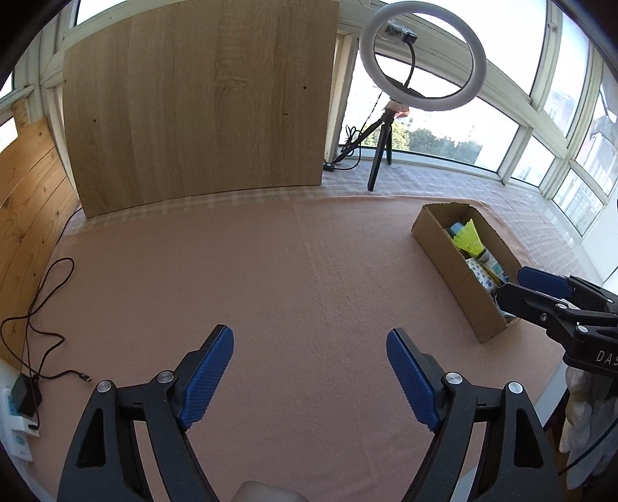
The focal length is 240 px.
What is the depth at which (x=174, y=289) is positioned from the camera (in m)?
0.293

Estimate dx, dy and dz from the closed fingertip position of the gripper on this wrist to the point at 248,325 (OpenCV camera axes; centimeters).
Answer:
(-7.5, 4.2, 14.9)

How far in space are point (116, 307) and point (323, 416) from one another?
12.44 inches

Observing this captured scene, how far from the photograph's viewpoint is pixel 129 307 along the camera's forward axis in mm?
262

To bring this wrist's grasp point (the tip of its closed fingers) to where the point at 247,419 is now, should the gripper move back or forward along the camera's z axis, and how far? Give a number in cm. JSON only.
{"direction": "forward", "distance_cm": 7.7}

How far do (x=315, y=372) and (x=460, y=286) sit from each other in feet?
0.861

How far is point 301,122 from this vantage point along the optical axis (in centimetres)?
39.3

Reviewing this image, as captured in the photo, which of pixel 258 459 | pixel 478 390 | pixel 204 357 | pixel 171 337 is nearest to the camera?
pixel 478 390

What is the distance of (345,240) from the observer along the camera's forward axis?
0.392m

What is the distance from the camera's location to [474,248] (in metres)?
0.358

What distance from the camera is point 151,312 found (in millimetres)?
266

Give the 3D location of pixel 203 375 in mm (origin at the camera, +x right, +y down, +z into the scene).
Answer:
(-40, 43, 76)

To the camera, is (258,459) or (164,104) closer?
(258,459)

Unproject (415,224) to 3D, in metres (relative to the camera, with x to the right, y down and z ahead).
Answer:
(0.197, -0.073, 0.413)

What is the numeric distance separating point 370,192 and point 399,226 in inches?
4.59

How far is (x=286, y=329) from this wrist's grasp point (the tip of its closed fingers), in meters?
0.162

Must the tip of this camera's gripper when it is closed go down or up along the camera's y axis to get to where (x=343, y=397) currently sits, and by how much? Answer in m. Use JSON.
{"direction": "down", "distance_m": 0.116}

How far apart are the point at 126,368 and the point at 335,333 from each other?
27.7cm

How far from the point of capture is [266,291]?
0.313 meters

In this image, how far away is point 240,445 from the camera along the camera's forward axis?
18.7 centimetres

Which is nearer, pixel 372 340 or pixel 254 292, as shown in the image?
pixel 372 340

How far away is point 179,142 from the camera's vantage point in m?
0.347

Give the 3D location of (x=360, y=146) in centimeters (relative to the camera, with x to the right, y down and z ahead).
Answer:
(14.7, -33.7, 62.1)

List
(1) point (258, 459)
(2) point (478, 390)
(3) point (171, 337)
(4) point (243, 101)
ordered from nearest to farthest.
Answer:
(2) point (478, 390), (1) point (258, 459), (3) point (171, 337), (4) point (243, 101)

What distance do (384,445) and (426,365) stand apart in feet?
0.680

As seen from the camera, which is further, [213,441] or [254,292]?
[254,292]

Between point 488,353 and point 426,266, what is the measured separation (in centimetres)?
18.9
